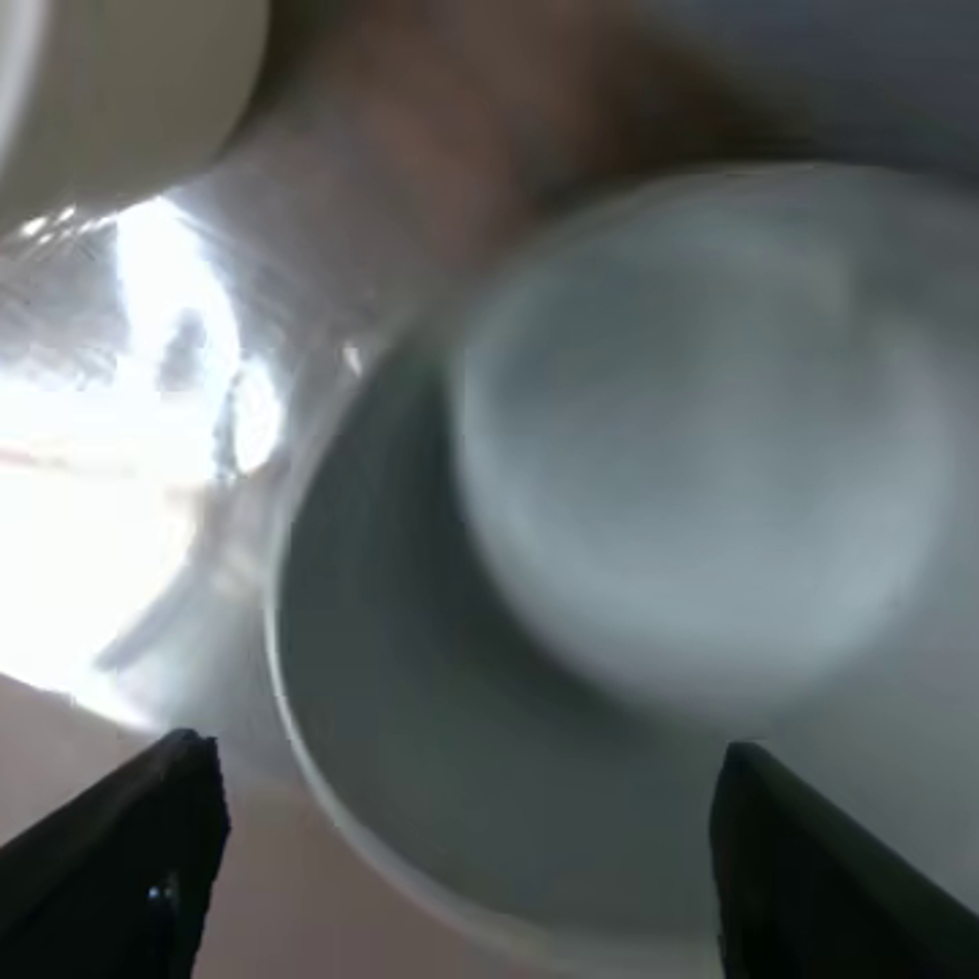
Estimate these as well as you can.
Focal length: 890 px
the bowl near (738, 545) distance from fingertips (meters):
0.099
